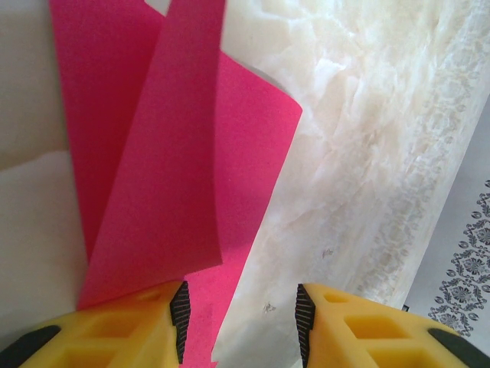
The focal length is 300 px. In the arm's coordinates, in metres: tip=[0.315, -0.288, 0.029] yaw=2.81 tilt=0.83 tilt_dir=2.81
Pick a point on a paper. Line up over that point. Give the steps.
Paper: pixel (176, 153)
Spot straight below the gripper: (213, 276)
Gap right in the image ≈ -0.011 m
Gap up in the image ≈ 0.046 m
Image right, in the arm's axes = (cos(yaw), sin(yaw)) = (cos(2.81), sin(2.81)) = (-0.946, 0.326)
Image up, in the arm's axes = (-sin(yaw), cos(yaw)) = (-0.326, -0.946)
Move = gap right × image right + gap up × image up = -0.011 × (-0.946, 0.326) + 0.046 × (-0.326, -0.946) = (-0.005, -0.047) m
New position = tip + move = (0.315, -0.288) + (-0.005, -0.047) = (0.310, -0.335) m
Length of the move = √((-0.005)² + (-0.047)²) = 0.047 m
Lined up to begin with (within 0.02 m)? 0.047 ≥ 0.02, so no
